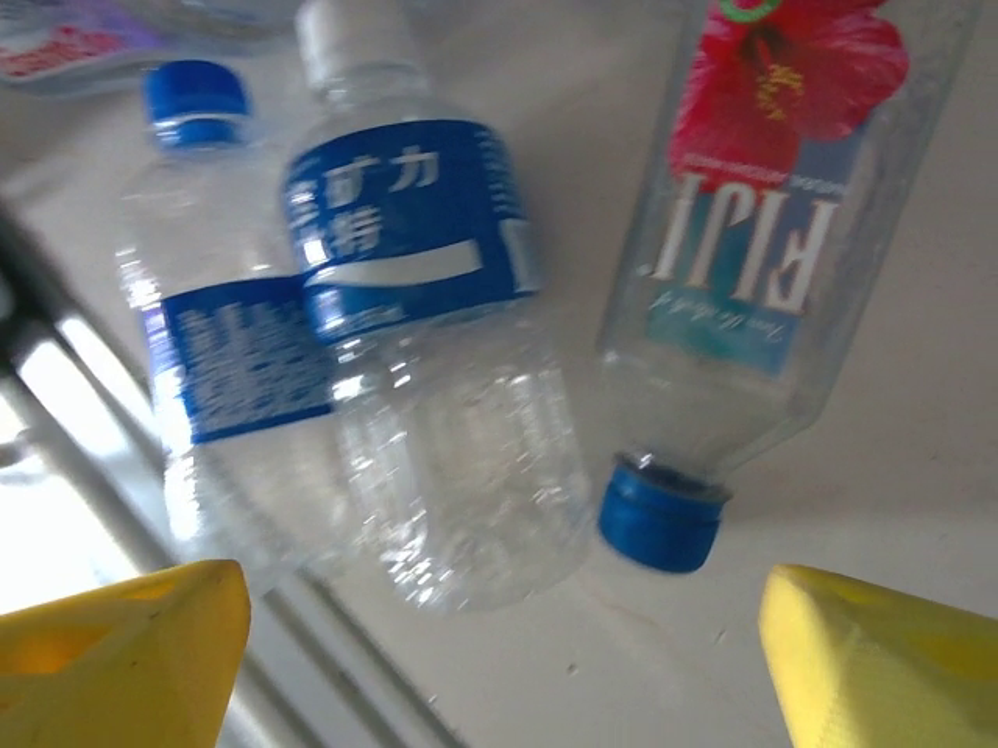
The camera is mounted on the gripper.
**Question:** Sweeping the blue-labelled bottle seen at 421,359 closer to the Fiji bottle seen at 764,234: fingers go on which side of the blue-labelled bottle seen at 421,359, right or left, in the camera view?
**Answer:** left

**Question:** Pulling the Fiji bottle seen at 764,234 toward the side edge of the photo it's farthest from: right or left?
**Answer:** left

